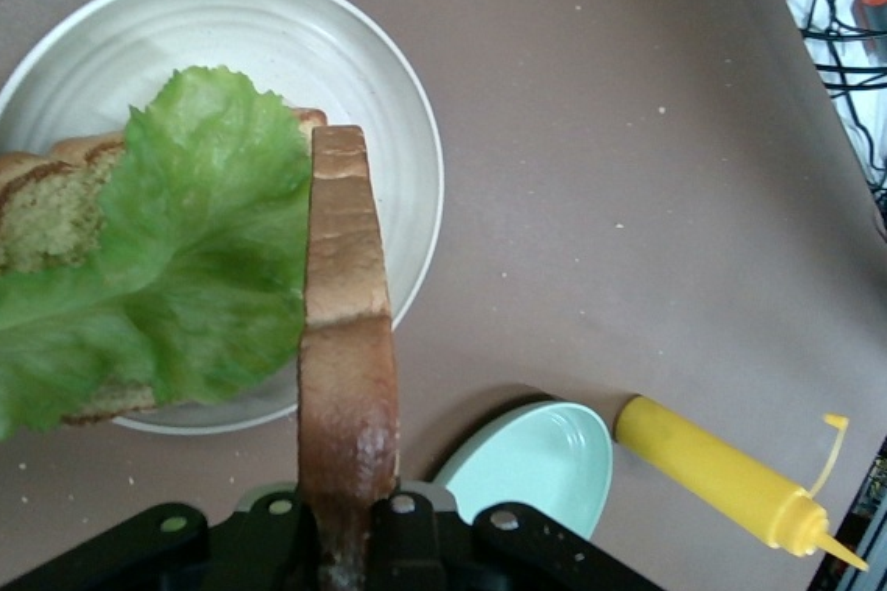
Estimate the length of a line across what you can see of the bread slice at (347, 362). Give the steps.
Physical size: about 1.9 cm
Opposite edges: (300, 362), (393, 362)
Apparent size = 393 - 300 = 93 px
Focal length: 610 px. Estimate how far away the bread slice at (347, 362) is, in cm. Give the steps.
Depth = focal length * physical size / apparent size = 610 * 1.9 / 93 = 12.5 cm
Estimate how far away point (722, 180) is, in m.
0.511
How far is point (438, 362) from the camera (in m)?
0.383
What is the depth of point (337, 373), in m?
0.120
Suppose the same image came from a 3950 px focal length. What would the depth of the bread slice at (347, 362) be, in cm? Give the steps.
Depth = focal length * physical size / apparent size = 3950 * 1.9 / 93 = 80.7 cm
